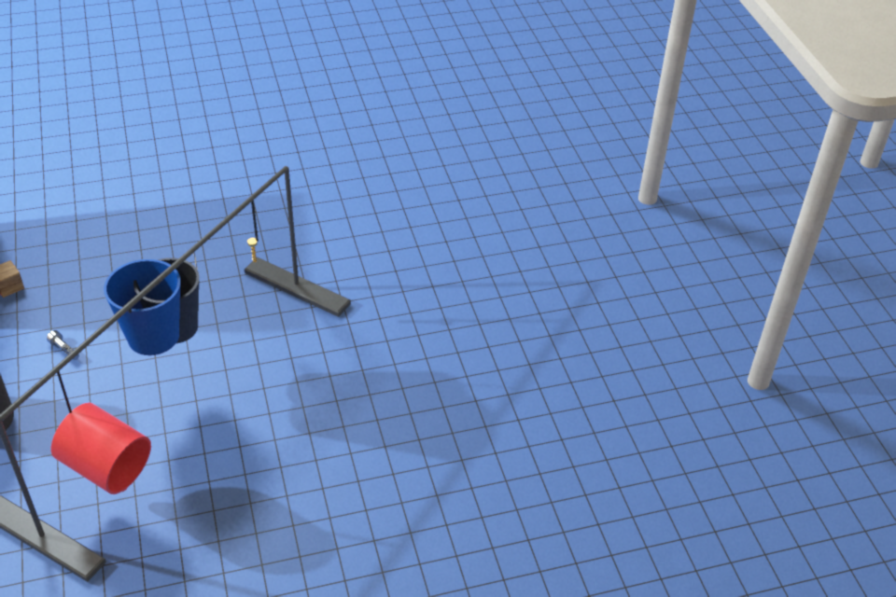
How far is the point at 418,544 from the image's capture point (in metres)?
1.333

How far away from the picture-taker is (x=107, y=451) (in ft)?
4.093

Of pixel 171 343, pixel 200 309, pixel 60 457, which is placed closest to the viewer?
pixel 60 457

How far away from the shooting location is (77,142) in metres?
1.840

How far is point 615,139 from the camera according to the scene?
1.884m

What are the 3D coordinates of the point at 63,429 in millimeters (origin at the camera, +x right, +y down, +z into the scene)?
(-416, 142, 1263)

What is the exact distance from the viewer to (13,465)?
1.219 m

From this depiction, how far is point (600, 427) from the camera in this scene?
1461mm

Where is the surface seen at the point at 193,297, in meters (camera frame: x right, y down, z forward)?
(-0.297, -0.002, 1.364)

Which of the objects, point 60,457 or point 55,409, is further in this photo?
point 55,409

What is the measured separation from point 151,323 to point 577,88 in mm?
948

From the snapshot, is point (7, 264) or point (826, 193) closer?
point (826, 193)

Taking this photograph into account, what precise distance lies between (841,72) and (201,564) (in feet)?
2.868

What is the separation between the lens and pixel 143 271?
1362 millimetres

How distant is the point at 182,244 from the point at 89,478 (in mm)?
495

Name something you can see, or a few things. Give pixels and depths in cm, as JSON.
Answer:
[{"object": "cup", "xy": [152, 321], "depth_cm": 131.6}]

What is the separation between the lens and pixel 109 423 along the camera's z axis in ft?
4.168

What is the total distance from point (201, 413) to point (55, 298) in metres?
0.302
